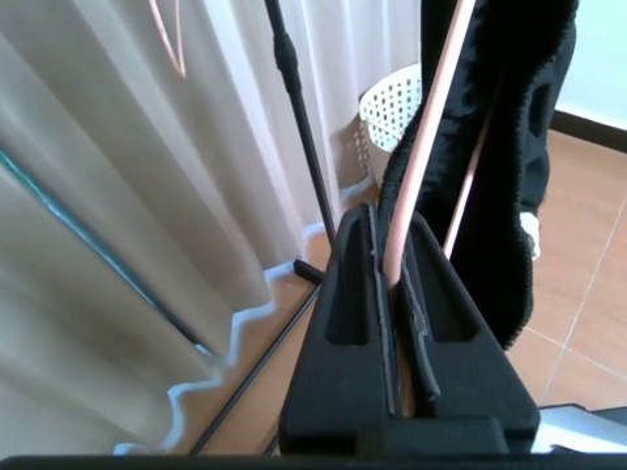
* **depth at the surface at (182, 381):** 119.9 cm
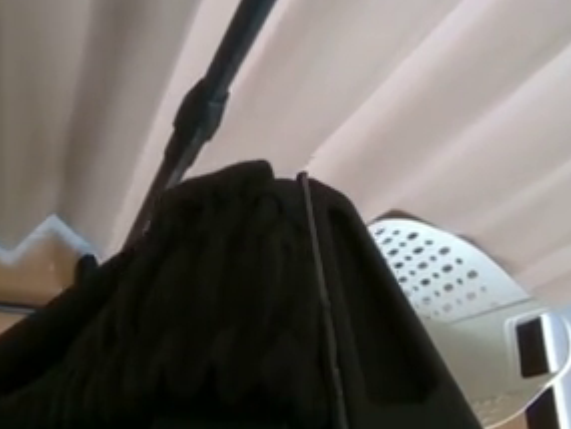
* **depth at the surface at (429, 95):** 82.2 cm
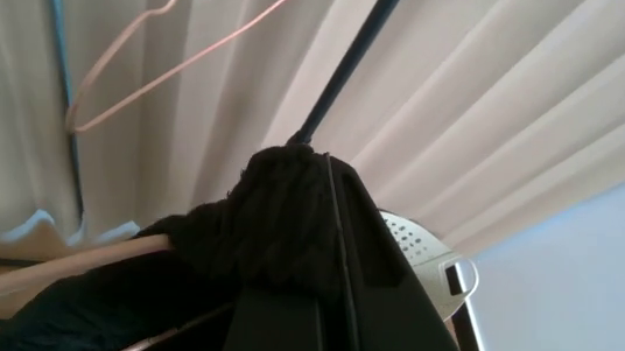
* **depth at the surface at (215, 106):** 79.6 cm
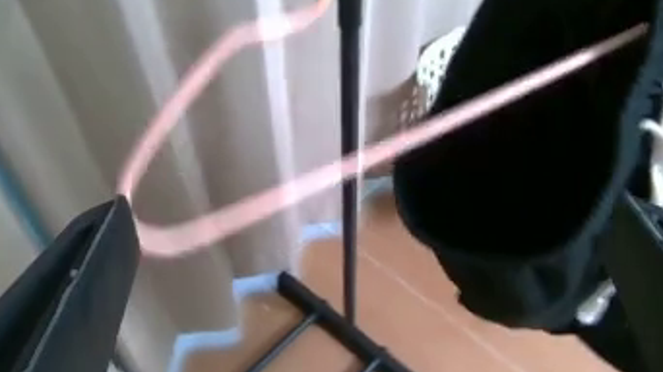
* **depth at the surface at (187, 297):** 116.7 cm
